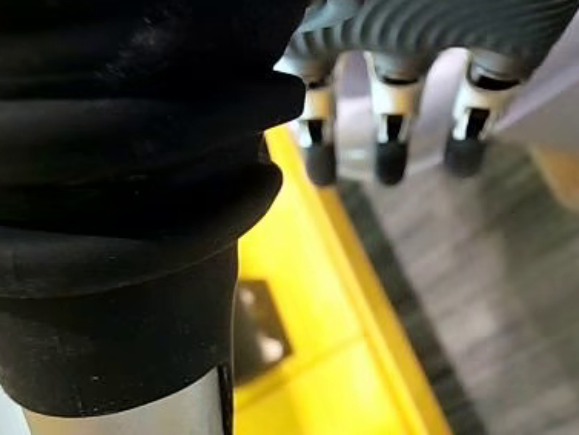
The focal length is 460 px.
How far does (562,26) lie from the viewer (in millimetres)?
99

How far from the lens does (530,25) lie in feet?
0.310

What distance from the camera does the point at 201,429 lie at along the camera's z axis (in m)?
0.067

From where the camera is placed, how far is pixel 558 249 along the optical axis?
541 mm

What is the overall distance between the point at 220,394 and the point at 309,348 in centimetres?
49.3

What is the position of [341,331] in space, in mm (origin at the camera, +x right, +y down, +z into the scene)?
(60, 130, 518)

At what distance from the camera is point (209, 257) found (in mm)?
62

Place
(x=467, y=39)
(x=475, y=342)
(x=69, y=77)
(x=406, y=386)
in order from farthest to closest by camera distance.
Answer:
(x=475, y=342), (x=406, y=386), (x=467, y=39), (x=69, y=77)

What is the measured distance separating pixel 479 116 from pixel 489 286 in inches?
20.19

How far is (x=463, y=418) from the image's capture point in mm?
603

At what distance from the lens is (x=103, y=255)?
51mm

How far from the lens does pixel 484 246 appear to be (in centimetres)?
60.0

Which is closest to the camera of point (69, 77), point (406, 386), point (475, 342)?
point (69, 77)

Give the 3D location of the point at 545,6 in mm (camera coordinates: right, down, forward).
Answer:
(50, -41, 88)

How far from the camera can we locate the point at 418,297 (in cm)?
65.9

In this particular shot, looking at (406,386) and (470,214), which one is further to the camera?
(470,214)

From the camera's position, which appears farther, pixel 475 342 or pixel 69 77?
pixel 475 342

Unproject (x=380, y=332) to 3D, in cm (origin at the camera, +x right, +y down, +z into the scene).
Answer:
(10.0, 12.8, 49.9)

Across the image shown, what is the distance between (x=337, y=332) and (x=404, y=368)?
8.4 centimetres

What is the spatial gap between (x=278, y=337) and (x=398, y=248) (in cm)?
24.5

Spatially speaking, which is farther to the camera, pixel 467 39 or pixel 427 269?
pixel 427 269

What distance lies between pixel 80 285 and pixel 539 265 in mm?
606
